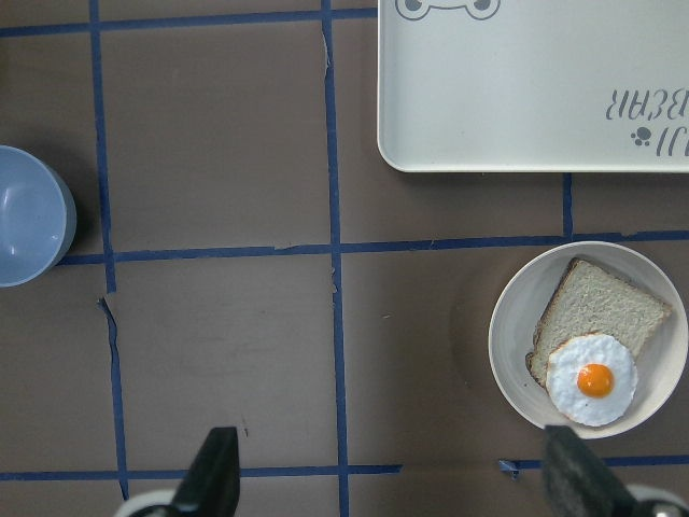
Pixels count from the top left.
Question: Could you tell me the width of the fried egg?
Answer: I'd estimate 8.7 cm.

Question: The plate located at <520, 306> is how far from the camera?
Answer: 51.2 cm, roughly.

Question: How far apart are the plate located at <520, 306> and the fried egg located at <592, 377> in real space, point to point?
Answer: Around 9.4 cm.

